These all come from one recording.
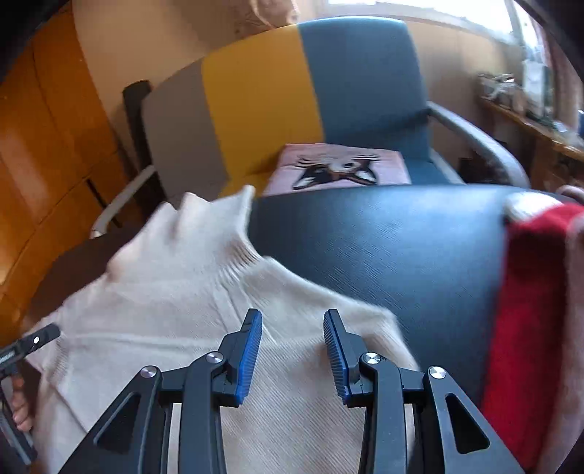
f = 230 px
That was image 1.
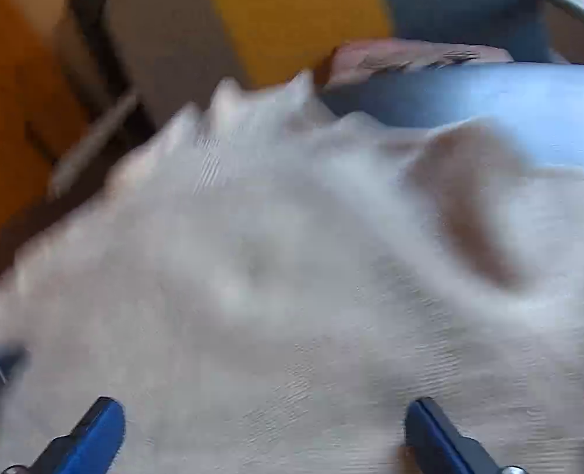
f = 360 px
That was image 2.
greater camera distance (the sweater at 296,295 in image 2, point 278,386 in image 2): the sweater at 296,295 in image 2
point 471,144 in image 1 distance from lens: 0.375m
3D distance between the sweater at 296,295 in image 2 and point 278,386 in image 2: 0.047m
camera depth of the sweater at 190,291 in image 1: 0.200m
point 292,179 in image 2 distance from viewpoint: 0.243m
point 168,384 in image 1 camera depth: 0.065m
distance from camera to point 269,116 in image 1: 0.640m
